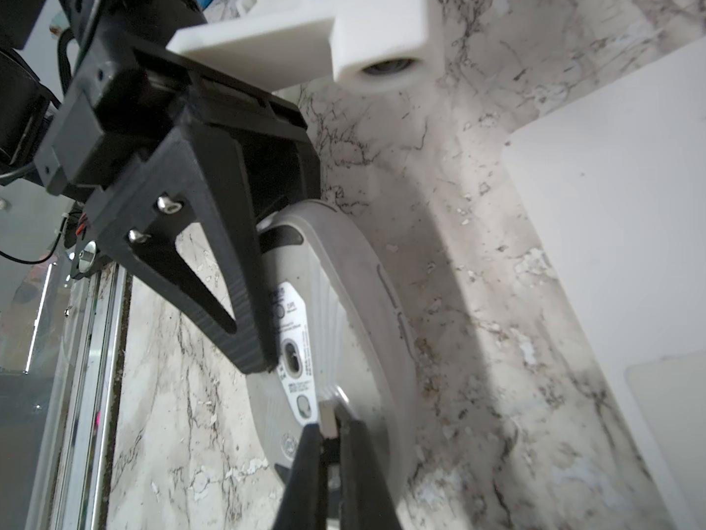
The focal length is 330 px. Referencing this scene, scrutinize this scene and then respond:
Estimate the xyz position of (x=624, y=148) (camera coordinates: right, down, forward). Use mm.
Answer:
(87, -35, 114)

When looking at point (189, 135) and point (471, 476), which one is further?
point (471, 476)

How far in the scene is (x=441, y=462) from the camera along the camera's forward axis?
0.403ft

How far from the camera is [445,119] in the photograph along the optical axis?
0.161 meters

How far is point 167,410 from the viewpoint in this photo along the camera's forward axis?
20.0 centimetres

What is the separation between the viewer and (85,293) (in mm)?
292

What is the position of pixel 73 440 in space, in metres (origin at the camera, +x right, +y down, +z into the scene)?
(-0.213, 0.124, 0.238)

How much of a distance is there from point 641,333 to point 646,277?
0.016 meters

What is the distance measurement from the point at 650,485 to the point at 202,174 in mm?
148

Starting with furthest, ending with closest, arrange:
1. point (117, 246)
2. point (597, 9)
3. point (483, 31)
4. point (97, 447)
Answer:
point (97, 447) → point (483, 31) → point (597, 9) → point (117, 246)

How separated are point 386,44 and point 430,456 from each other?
0.124m

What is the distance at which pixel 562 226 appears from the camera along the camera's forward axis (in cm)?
11.8

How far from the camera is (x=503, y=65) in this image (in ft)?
0.508

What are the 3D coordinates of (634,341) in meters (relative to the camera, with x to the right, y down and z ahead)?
(0.079, 0.020, 0.102)

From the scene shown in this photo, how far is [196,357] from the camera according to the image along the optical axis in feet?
0.657

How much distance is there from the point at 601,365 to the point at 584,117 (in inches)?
3.09

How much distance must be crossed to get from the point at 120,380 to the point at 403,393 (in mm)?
240

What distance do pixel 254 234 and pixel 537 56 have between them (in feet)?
0.461

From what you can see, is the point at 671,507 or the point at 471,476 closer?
the point at 671,507

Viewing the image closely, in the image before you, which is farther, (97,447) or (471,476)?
(97,447)

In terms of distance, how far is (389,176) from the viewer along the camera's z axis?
16.7cm

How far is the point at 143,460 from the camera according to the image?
0.199 metres

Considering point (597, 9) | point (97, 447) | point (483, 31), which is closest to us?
point (597, 9)
